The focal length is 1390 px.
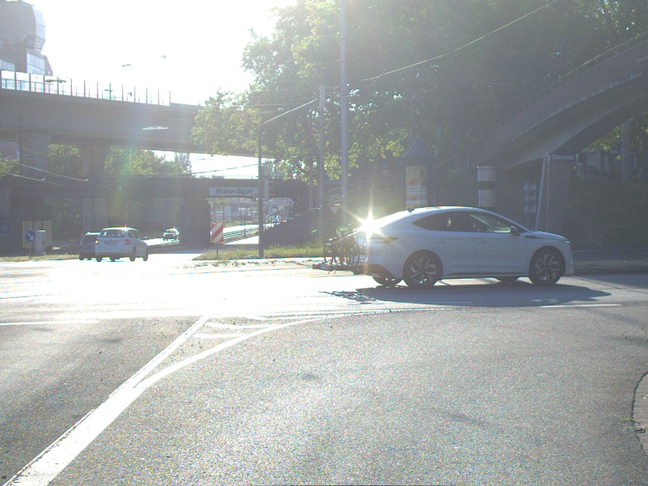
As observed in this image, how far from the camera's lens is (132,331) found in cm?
1790

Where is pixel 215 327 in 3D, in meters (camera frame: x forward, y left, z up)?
(18.68, 1.46, -1.12)

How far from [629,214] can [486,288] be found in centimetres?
4847

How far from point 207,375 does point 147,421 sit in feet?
9.45

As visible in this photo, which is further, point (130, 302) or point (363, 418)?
point (130, 302)

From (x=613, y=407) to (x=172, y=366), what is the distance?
4.69m

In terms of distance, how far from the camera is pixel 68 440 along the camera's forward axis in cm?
951

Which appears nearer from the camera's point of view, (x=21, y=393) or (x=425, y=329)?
(x=21, y=393)

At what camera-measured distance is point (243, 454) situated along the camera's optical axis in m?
8.89

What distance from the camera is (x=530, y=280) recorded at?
27715mm

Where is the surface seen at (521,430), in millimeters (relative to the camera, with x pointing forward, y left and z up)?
(10063, -1432, -1356)

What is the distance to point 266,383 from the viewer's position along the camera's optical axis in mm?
12532

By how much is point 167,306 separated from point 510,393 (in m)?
11.5

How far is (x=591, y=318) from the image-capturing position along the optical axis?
1996 centimetres

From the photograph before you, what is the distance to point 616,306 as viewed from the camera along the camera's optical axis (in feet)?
74.0

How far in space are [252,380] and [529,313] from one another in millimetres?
8946

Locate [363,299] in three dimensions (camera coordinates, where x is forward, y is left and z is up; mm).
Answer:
(24255, -684, -980)

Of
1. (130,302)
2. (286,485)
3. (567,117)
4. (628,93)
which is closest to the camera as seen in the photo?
(286,485)

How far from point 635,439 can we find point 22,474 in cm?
424

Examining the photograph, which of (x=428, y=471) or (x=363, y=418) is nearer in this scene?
(x=428, y=471)

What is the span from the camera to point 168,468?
8.40m

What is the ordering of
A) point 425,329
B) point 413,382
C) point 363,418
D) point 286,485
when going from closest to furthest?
point 286,485
point 363,418
point 413,382
point 425,329

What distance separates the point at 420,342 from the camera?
1653cm
